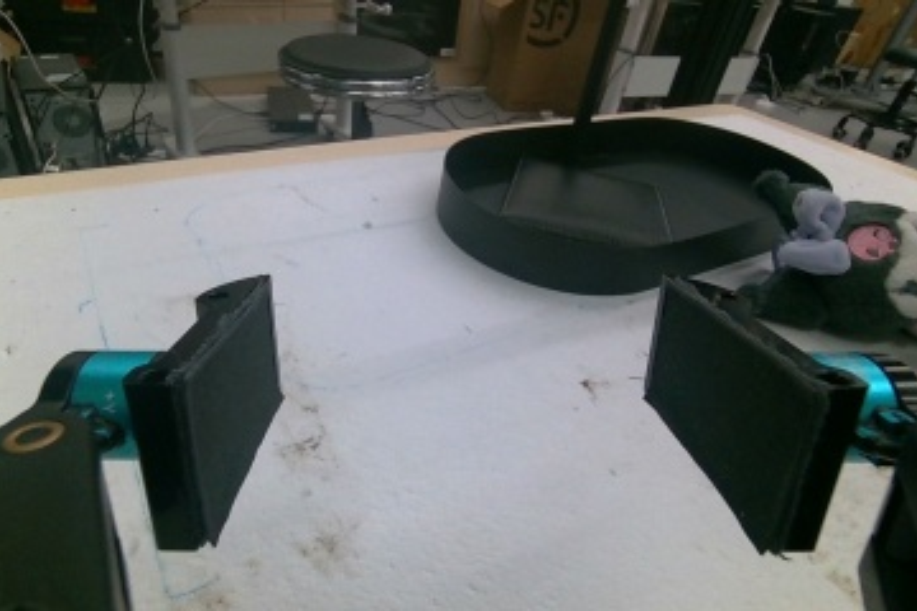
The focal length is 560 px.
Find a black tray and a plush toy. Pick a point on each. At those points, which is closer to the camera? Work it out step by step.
Black tray: at (607, 204), depth ~ 34.3 cm
Plush toy: at (854, 286), depth ~ 26.0 cm
Depths: 26.0 < 34.3
Answer: plush toy
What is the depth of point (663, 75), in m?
2.224
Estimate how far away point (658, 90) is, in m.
2.260
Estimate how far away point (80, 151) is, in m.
1.355
